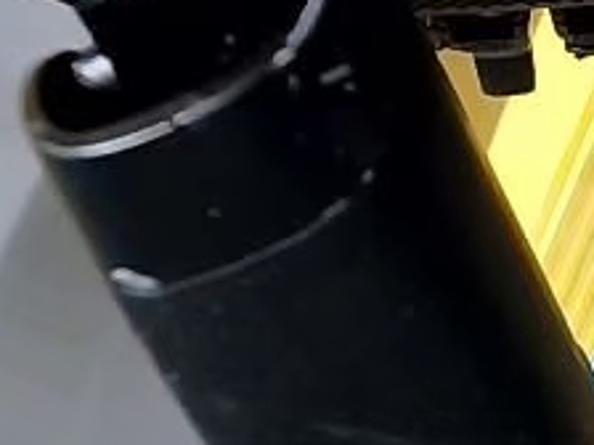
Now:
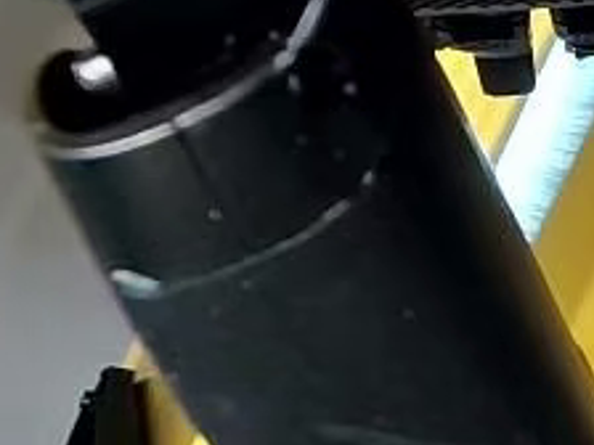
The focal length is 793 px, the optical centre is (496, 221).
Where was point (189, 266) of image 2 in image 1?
on the gripper
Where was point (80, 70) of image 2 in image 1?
on the gripper
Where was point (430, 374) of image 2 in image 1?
on the gripper
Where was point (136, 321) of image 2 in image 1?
on the gripper
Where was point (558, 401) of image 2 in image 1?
on the gripper
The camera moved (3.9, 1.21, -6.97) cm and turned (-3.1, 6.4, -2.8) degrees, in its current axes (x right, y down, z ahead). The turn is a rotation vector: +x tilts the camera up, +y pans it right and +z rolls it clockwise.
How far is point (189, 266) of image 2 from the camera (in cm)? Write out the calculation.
Same point in image 1: it moves with the camera, so can't triangulate
Depth by eye: about 5.8 cm
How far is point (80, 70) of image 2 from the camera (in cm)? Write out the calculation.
Same point in image 1: it moves with the camera, so can't triangulate
Depth by eye: about 5.7 cm
